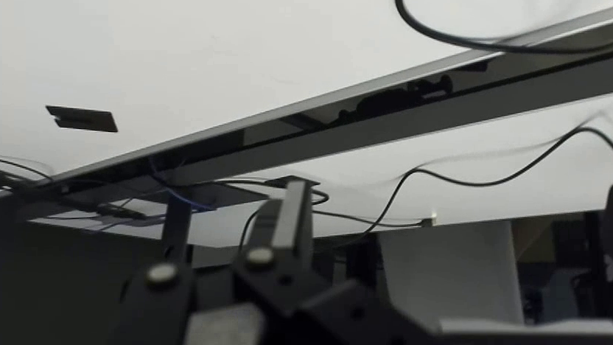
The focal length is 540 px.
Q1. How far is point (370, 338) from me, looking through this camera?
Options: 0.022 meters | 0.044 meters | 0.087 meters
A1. 0.087 meters

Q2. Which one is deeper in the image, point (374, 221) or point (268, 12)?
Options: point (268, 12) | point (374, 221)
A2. point (374, 221)

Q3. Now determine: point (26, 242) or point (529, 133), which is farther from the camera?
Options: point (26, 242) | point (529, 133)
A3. point (26, 242)

